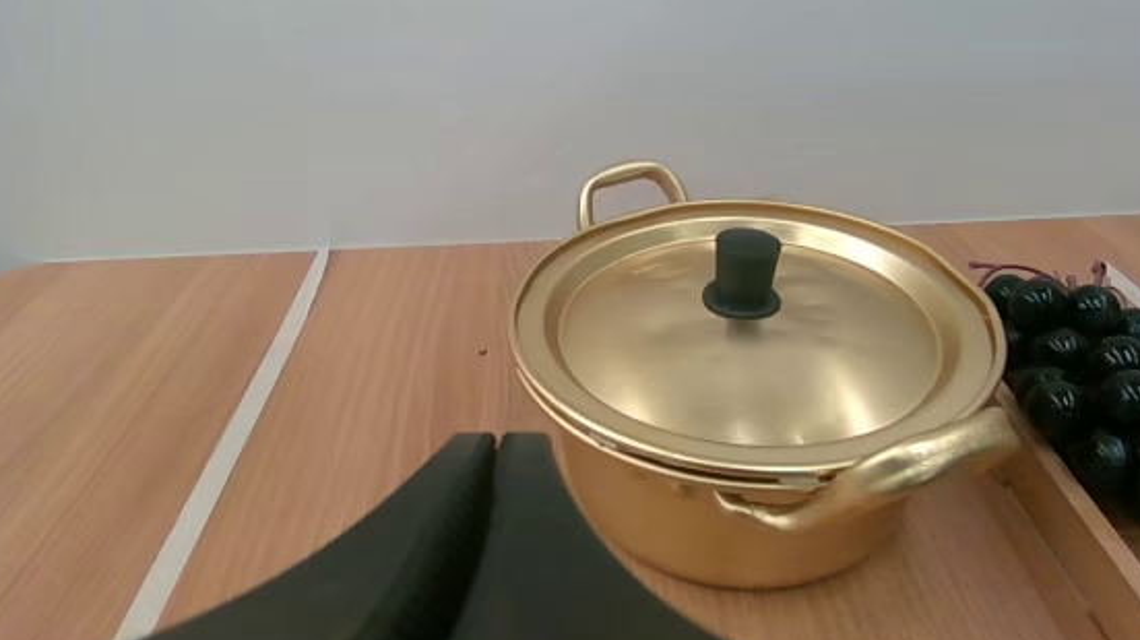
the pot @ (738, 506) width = 16cm
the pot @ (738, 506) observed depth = 23cm
